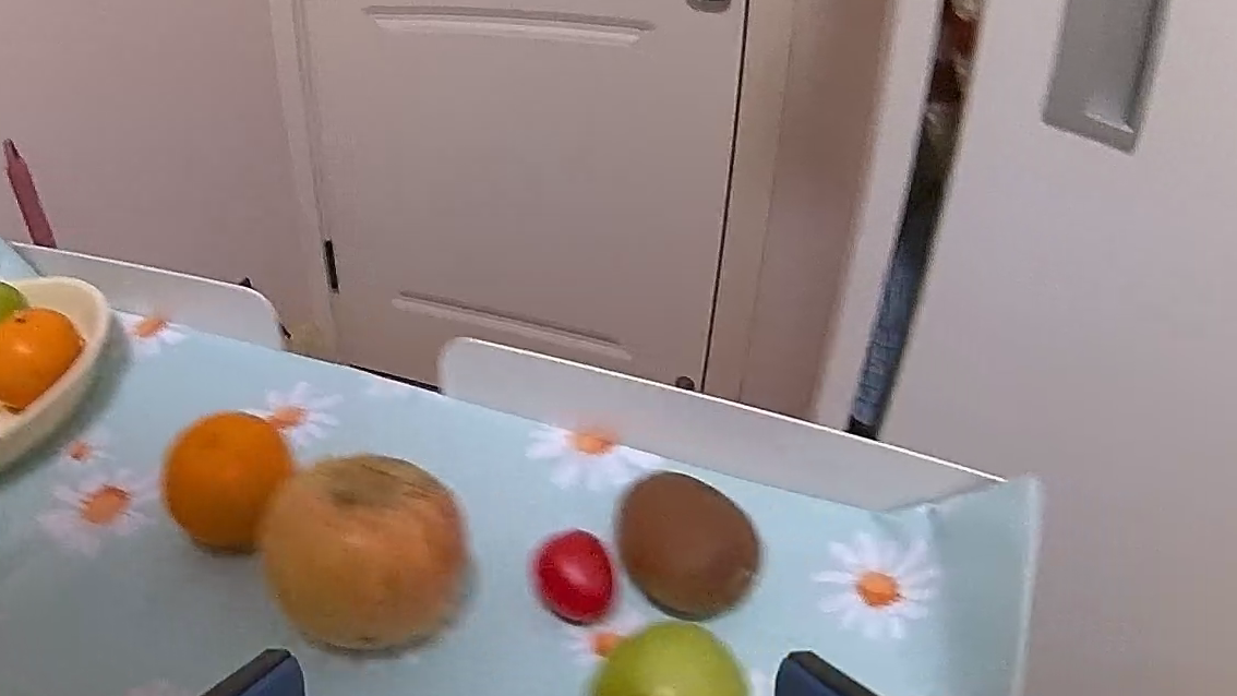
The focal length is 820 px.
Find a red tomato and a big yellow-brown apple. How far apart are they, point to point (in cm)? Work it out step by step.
Red tomato: at (575, 576), depth ≈ 29.2 cm
Big yellow-brown apple: at (364, 552), depth ≈ 25.3 cm
Offset across the image ≈ 6.9 cm
Depth offset = 29.2 − 25.3 = 3.9 cm
Total distance = √(offset across the image² + depth offset²) = √(6.9² + 3.9²) = 7.9 cm
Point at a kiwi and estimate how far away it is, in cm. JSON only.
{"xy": [686, 543], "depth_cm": 29.2}
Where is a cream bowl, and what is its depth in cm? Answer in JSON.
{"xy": [95, 333], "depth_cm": 39.6}
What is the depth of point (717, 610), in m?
0.303
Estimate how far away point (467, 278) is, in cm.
143.9
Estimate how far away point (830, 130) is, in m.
1.007
